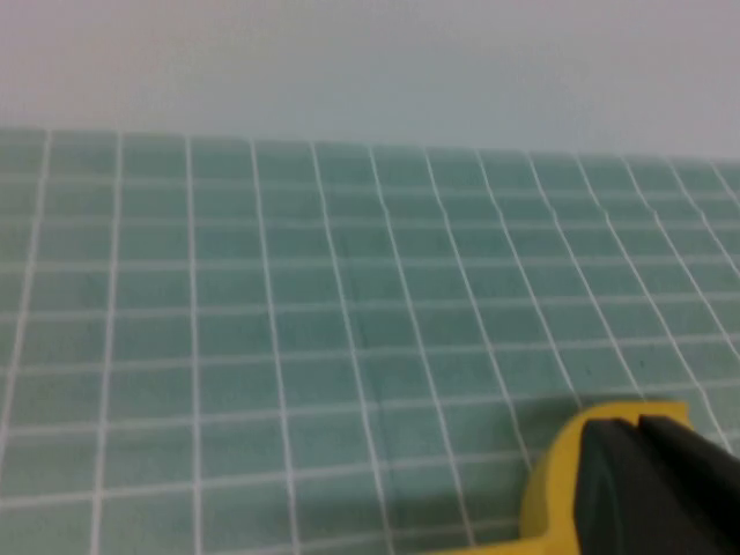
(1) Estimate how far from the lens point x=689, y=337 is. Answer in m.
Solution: 0.550m.
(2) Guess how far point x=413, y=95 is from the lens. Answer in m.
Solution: 0.559m.
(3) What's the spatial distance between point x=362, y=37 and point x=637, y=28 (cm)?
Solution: 21.2cm.
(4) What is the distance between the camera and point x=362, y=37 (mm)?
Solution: 505mm.
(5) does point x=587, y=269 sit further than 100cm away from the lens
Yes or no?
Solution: No.
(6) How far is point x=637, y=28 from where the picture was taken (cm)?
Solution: 53.8cm.
